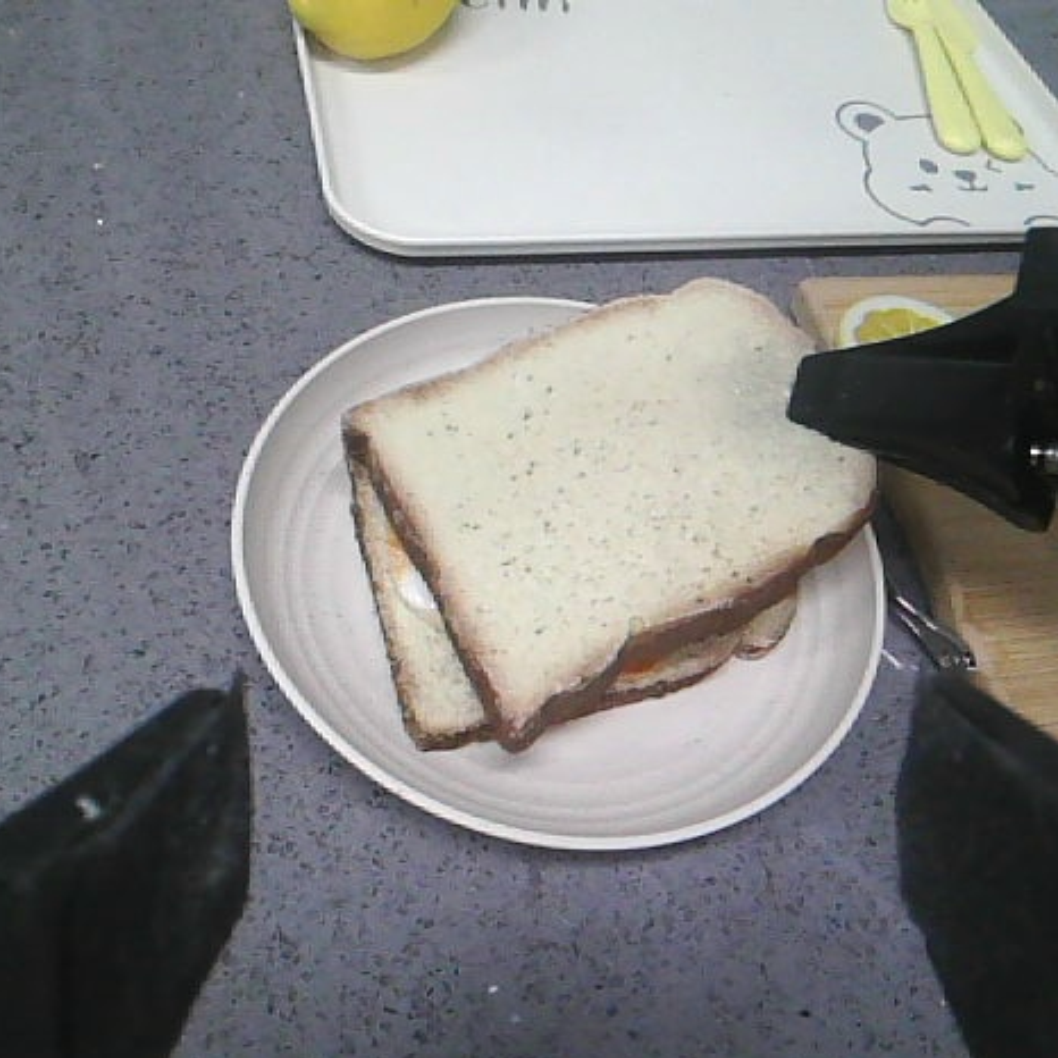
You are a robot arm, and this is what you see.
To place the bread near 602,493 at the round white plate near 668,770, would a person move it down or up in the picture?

down

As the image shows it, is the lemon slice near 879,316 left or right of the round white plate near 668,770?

right

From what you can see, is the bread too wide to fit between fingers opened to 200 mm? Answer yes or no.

no

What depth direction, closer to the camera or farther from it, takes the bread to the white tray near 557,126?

farther

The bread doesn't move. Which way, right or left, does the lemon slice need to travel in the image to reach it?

left

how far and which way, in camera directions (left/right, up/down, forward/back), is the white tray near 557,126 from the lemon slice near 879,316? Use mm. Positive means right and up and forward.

-126, +95, +63

